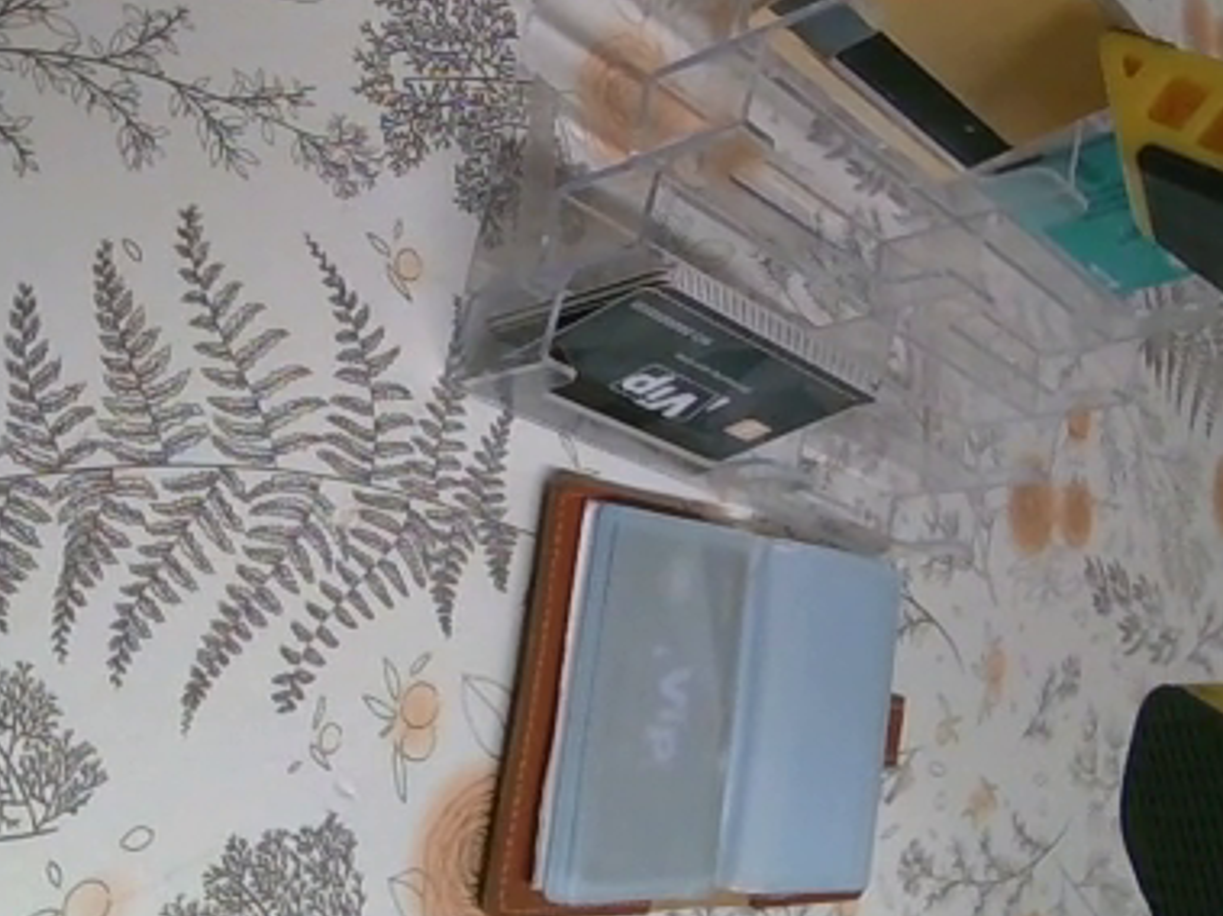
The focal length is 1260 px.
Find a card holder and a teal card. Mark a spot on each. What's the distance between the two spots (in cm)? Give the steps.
Card holder: at (711, 714), depth ≈ 33.3 cm
Teal card: at (1105, 230), depth ≈ 33.6 cm
Gap across the image ≈ 16.7 cm
Depth gap = 33.6 - 33.3 = 0.3 cm
Distance = sqrt(gap across the image^2 + depth gap^2) = sqrt(16.7^2 + 0.3^2) = 16.7 cm
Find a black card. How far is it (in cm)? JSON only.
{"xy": [698, 385], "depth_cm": 30.2}
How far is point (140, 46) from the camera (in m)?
0.25
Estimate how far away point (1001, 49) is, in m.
0.27
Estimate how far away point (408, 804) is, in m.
0.28
